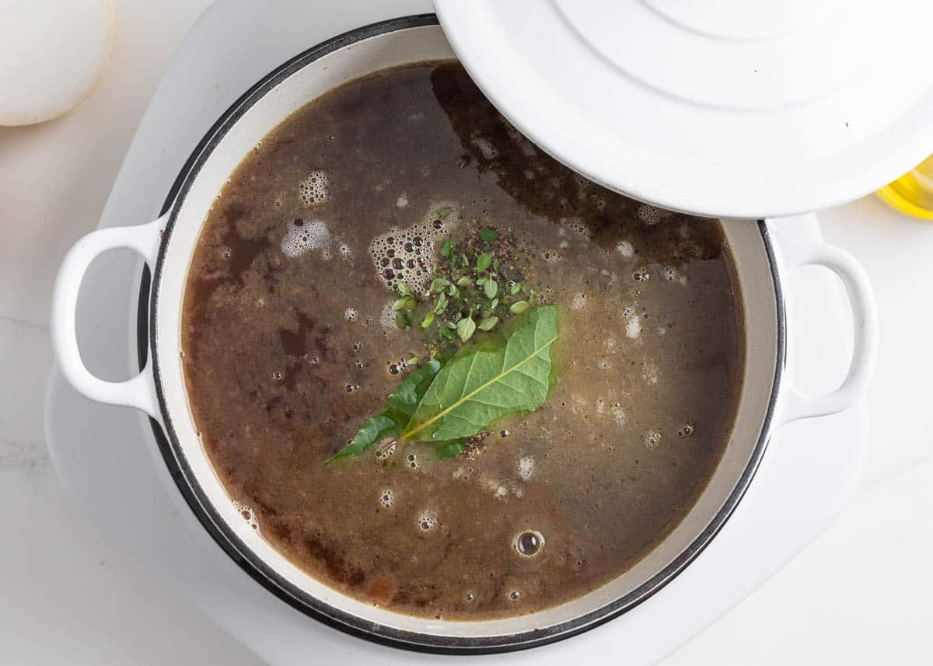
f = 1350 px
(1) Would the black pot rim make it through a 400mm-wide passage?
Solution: Yes.
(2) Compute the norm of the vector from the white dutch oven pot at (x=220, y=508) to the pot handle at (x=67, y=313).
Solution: Approx. 106mm.
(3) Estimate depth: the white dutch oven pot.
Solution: Approx. 568mm.
